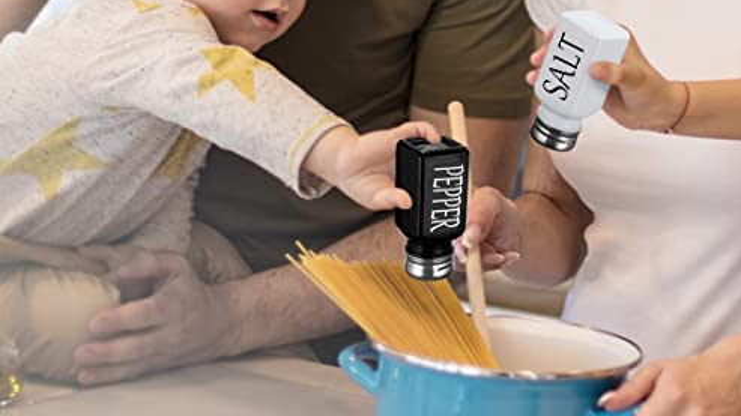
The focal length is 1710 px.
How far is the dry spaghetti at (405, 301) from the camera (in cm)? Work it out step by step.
Edge pixels: (288, 256), (496, 369)
Actual span ≈ 16.5 cm
Span in the image = √((496 − 288)² + (369 − 256)²) = 237 px
Depth = focal length × actual span / span in the image = 1710 × 16.5 / 237 = 119.1 cm
